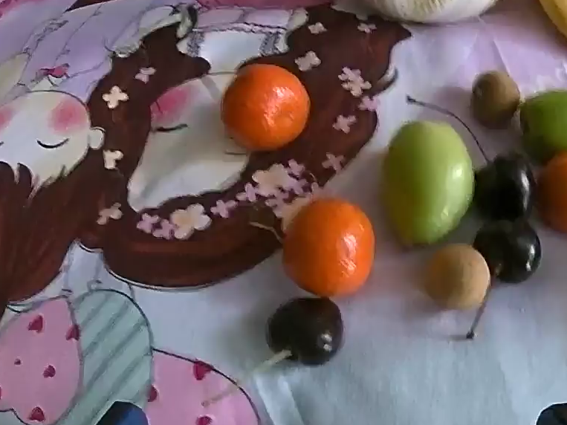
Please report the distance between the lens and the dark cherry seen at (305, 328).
16.3 centimetres.
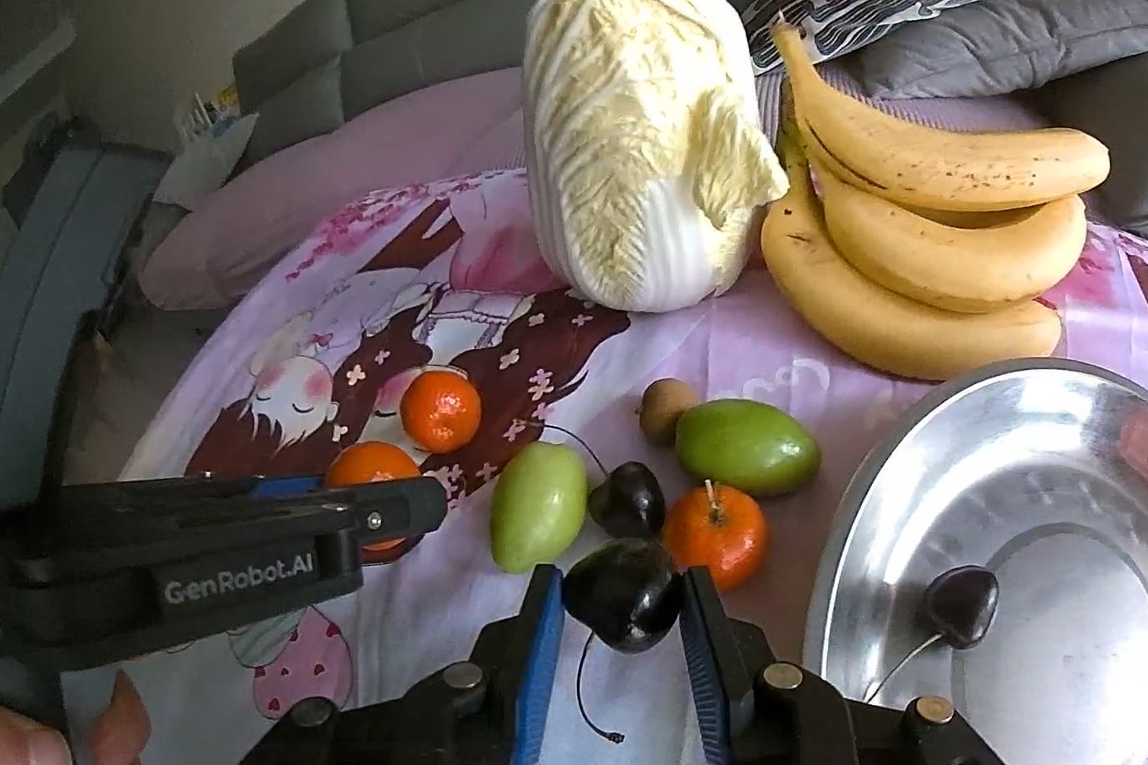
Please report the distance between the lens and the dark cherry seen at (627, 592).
11.4 centimetres.
